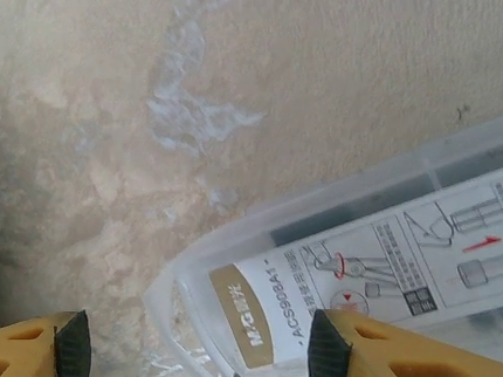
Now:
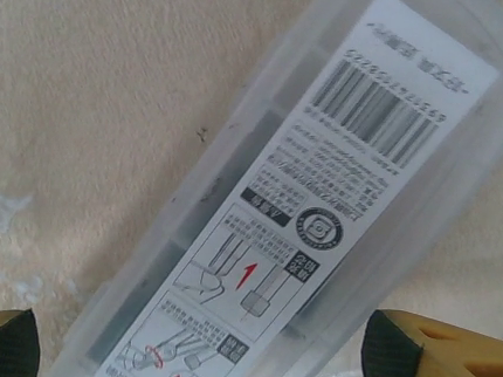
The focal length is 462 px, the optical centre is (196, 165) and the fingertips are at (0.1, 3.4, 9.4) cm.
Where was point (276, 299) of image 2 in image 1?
[498, 282]
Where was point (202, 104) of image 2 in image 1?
[476, 82]
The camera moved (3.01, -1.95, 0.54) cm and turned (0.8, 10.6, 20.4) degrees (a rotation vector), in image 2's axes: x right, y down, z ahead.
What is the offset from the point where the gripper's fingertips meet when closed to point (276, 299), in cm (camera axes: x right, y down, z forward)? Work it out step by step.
In image 1: (498, 282)
Lens distortion: small
Without the rotation = (498, 282) rotated by (-0.8, -10.6, -20.4) degrees = (410, 189)
Parallax in x = 410 - 276 = 134 px
Pixels from centre = 410 - 196 = 214 px
Depth = (focal length * move right - pixels from centre * move ahead) / parallax = (462 * 3.01 - 214 * 0.54) / 134 = (1390.62 - 115.56) / 134 = 1275.06 / 134 = 9.5 cm
Right of the camera = (x - centre x) * depth / focal length = (276 - 196) * 9.5 / 462 = 1.6 cm
Down from the camera = (y - centre y) * depth / focal length = (299 - 165) * 9.5 / 462 = 2.8 cm
Offset = (right, down, depth) - fingertips = (1.6, 2.8, 9.5) - (0.1, 3.4, 9.4) = (1.5, -0.6, 0.1) cm
Would the fingertips close on that exact spot? yes
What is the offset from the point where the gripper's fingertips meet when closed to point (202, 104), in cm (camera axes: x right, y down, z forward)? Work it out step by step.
In image 1: (476, 82)
Lens distortion: small
Without the rotation = (476, 82) rotated by (-0.8, -10.6, -20.4) degrees = (331, 24)
Parallax in x = 331 - 202 = 129 px
Pixels from centre = 331 - 196 = 135 px
Depth = (focal length * move right - pixels from centre * move ahead) / parallax = (462 * 3.01 - 135 * 0.54) / 129 = (1390.62 - 72.9) / 129 = 1317.72 / 129 = 10.2 cm
Right of the camera = (x - centre x) * depth / focal length = (202 - 196) * 10.2 / 462 = 0.1 cm
Down from the camera = (y - centre y) * depth / focal length = (104 - 165) * 10.2 / 462 = -1.3 cm
Offset = (right, down, depth) - fingertips = (0.1, -1.3, 10.2) - (0.1, 3.4, 9.4) = (0.0, -4.7, 0.8) cm
Would the fingertips close on that exact spot? no
